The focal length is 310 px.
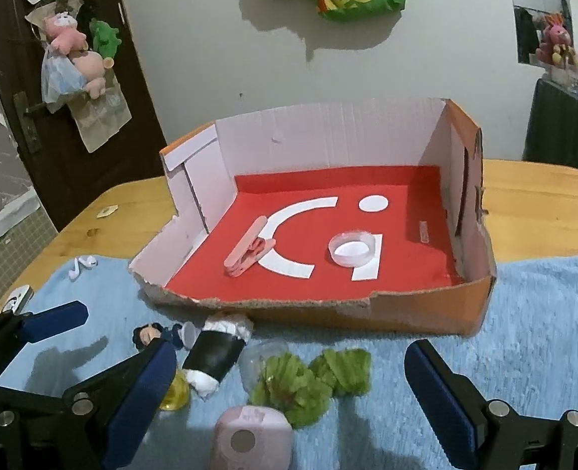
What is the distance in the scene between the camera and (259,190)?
401mm

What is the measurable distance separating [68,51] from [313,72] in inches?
40.33

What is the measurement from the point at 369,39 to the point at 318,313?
121.1 centimetres

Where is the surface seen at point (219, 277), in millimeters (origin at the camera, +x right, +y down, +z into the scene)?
(-63, 38, 276)

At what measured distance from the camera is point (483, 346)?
167 mm

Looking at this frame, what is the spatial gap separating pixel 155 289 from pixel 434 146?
308mm

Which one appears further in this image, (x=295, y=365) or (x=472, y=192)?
(x=472, y=192)

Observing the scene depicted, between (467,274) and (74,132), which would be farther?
(74,132)

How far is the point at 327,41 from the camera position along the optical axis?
107.8 cm

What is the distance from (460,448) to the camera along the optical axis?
0.058m

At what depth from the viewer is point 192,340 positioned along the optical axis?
0.222 meters

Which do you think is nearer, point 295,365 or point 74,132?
point 295,365

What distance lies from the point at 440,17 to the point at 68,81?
1421 mm

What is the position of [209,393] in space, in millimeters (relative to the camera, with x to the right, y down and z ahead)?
(-52, 103, 180)

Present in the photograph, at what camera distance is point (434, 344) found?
0.587ft

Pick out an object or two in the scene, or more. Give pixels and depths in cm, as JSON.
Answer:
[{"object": "box", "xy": [431, 309], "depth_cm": 16.1}]

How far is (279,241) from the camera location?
310mm

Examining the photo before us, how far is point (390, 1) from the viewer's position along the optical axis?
0.807 metres
